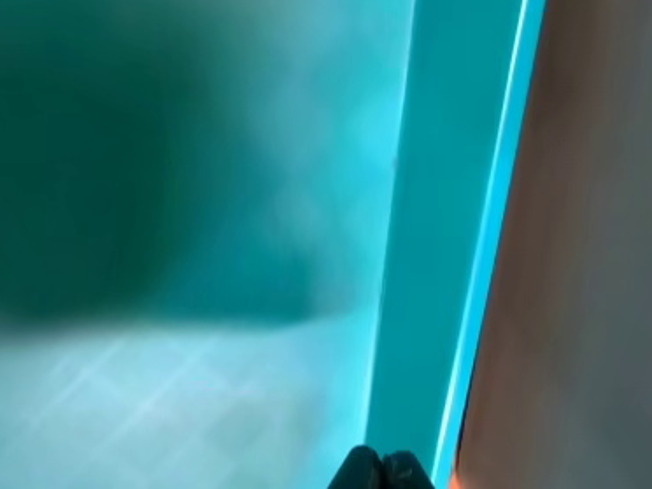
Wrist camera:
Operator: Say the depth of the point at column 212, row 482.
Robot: About 12.4 centimeters.
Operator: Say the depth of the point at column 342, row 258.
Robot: About 11.6 centimeters.
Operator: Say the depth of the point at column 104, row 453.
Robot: About 11.2 centimeters.
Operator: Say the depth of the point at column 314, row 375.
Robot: About 12.3 centimeters.
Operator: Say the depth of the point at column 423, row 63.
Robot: About 10.4 centimeters.
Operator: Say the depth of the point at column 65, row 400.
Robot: About 10.5 centimeters.
